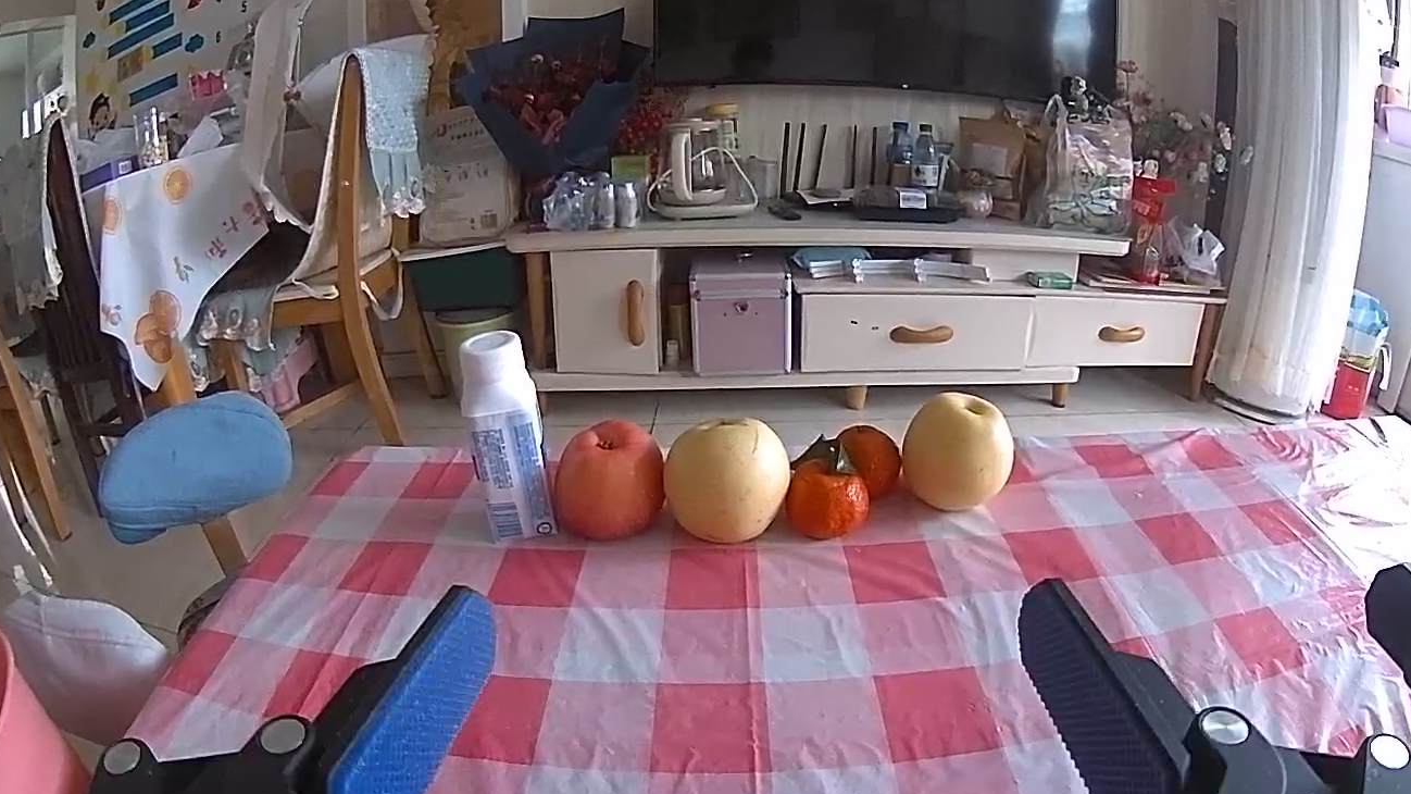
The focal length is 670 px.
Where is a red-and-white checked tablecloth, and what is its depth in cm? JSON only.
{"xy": [758, 774], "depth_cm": 26.8}
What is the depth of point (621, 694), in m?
0.310
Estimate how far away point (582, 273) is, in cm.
140.9
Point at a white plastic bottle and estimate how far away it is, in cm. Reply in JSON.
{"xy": [504, 437], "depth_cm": 38.7}
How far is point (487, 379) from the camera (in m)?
0.375
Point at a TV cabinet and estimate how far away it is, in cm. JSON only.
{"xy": [865, 307], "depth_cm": 145.4}
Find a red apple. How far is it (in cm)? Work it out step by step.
Pixel: (608, 481)
Endpoints: (607, 420), (607, 541)
Size in pixels = 541 - 420 = 121 px
Actual size ≈ 7.8 cm
Depth = focal length · actual size / size in pixels = 670 · 7.8 / 121 = 43.2 cm
